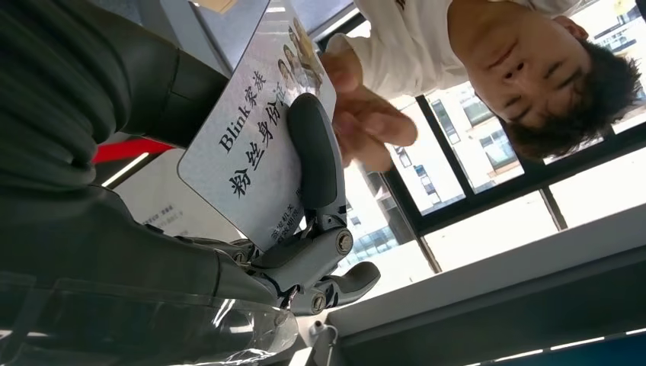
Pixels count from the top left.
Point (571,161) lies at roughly 2.72 m from the camera.
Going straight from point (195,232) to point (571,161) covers 3.21 m.
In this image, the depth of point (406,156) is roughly 3.32 m.
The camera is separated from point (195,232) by 2.75 m.
